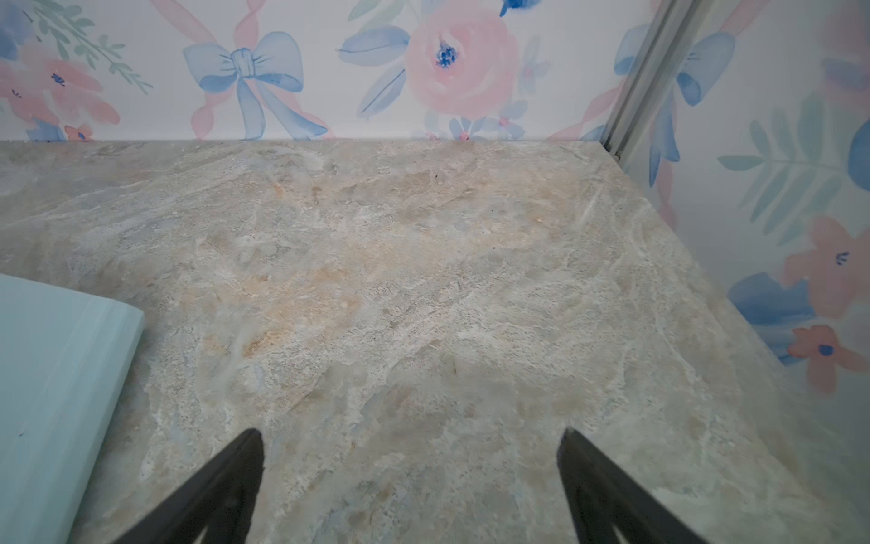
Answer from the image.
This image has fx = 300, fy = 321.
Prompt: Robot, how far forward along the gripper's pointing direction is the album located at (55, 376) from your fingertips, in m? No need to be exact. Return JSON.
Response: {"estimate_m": 0.07}

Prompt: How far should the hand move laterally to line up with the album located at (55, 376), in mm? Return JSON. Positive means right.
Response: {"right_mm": -211}

